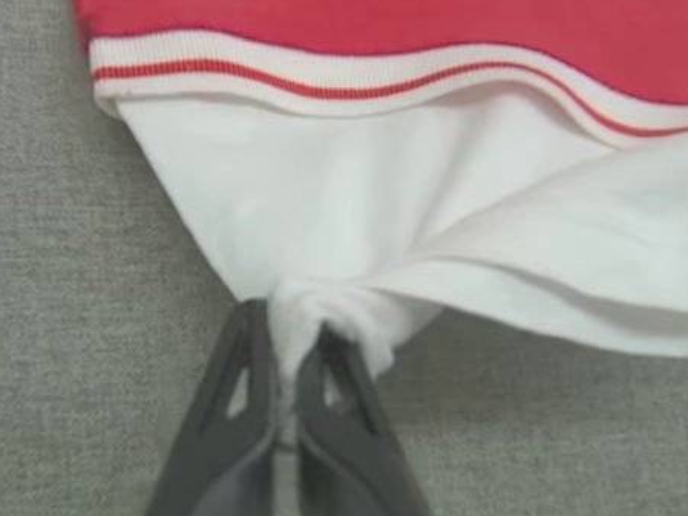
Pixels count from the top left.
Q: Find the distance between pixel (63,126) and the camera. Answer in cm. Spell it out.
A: Sixteen centimetres
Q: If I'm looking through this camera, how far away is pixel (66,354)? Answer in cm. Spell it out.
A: Fourteen centimetres
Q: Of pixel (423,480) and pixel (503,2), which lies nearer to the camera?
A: Pixel (423,480)
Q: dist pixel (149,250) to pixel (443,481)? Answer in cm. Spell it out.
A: Eight centimetres
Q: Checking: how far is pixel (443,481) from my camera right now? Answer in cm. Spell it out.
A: Fifteen centimetres
